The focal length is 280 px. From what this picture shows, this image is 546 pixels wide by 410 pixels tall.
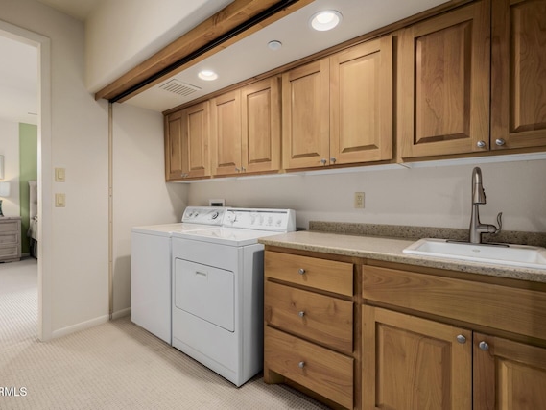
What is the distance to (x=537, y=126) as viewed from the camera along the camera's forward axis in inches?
47.5

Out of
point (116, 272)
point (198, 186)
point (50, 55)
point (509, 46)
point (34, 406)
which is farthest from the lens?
point (198, 186)

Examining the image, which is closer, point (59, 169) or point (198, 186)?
point (59, 169)

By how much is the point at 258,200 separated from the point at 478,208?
5.26ft

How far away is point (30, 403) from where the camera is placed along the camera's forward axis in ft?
4.97

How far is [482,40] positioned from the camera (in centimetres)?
129

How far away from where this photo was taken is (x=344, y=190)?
80.5 inches

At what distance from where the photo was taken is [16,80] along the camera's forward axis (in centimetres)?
341

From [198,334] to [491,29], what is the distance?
233 centimetres

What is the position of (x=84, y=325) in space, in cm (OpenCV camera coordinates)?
(-165, 106, 242)

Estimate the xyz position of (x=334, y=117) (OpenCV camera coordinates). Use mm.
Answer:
(372, -532, 1724)

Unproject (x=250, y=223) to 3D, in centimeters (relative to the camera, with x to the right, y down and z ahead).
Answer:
(-19, 15, 231)

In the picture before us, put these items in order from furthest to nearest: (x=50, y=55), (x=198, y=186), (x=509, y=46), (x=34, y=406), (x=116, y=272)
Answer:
1. (x=198, y=186)
2. (x=116, y=272)
3. (x=50, y=55)
4. (x=34, y=406)
5. (x=509, y=46)

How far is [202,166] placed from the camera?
8.40 ft

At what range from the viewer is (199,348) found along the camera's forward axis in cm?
192

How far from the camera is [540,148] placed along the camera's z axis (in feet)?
4.01

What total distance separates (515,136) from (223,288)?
1.67m

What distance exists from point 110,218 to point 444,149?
2.70 metres

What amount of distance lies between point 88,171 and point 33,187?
4053mm

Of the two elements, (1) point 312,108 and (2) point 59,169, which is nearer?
(1) point 312,108

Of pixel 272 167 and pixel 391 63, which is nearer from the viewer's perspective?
pixel 391 63

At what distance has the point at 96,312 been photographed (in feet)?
8.23

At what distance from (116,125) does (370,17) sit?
2344mm
